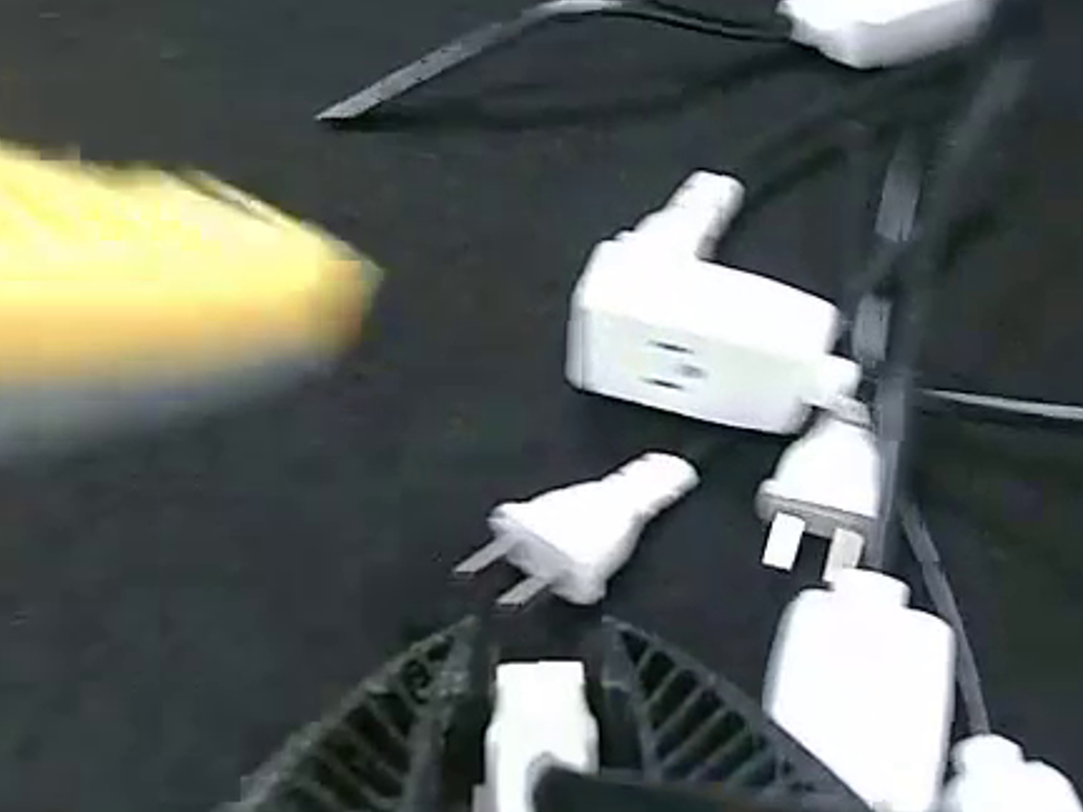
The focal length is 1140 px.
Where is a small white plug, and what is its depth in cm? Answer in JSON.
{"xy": [572, 535], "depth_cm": 22.0}
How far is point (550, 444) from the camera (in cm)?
24.5
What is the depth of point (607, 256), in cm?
23.8
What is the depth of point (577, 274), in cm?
26.6
